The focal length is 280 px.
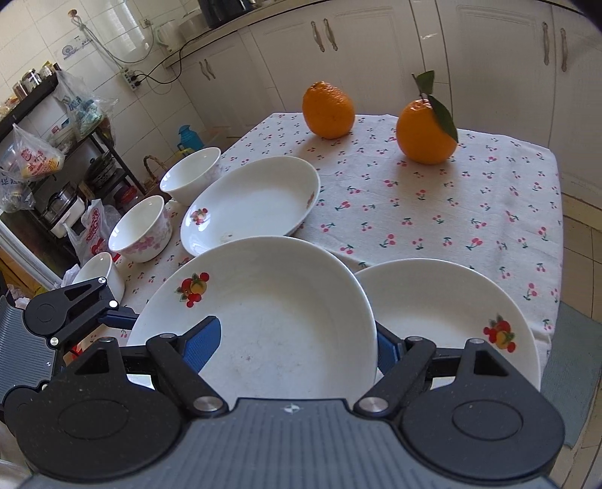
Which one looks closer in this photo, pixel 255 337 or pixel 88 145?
pixel 255 337

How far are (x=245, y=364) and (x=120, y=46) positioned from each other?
79.74 inches

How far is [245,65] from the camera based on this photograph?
46.12 inches

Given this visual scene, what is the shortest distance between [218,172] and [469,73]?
85.6cm

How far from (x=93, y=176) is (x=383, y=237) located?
63.91 inches

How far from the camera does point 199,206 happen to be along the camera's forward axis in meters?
0.369

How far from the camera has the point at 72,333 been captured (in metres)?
0.157

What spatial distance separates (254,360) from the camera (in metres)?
0.157

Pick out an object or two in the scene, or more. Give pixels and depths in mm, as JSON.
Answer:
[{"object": "cherry-print cloth", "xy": [452, 211], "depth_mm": 258}]

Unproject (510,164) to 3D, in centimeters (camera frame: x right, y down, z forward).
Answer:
(27.9, -12.0, 26.1)

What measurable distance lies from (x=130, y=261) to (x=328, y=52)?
3.391ft

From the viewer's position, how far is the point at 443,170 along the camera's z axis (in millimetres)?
296

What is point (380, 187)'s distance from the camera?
1.028 feet

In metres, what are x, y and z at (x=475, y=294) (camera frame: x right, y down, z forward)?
(0.135, 0.027, 0.173)

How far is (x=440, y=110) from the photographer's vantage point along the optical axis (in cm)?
24.4

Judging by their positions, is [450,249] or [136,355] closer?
[136,355]

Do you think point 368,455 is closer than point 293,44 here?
Yes

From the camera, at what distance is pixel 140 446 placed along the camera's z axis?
3.9 centimetres
